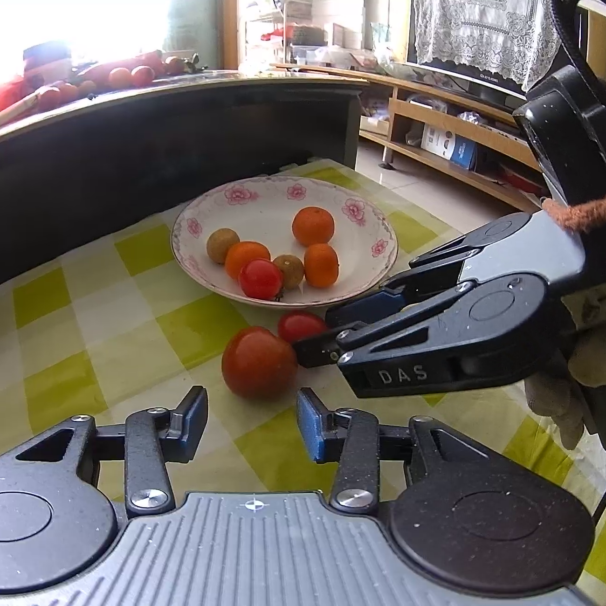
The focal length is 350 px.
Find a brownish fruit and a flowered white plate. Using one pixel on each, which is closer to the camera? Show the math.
Brownish fruit: at (290, 264), depth ≈ 25.0 cm
Flowered white plate: at (258, 207), depth ≈ 33.7 cm
Compare the depths: 25.0 < 33.7
Closer to the camera: brownish fruit
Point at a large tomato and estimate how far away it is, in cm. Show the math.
Pixel: (258, 362)
Edge pixels: (227, 346), (289, 386)
Apparent size = √((289 − 227)² + (386 − 346)²) = 74 px
True size ≈ 4.2 cm
Distance = focal length × true size ÷ apparent size = 350 × 4.2 ÷ 74 = 19.9 cm
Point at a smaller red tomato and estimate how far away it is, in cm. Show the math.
Pixel: (261, 280)
Edge pixels: (238, 275), (282, 282)
Apparent size = √((282 − 238)² + (282 − 275)²) = 45 px
True size ≈ 3.0 cm
Distance = focal length × true size ÷ apparent size = 350 × 3.0 ÷ 45 = 23.3 cm
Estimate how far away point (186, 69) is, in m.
0.610
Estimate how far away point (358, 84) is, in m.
0.383
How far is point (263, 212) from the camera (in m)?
0.335
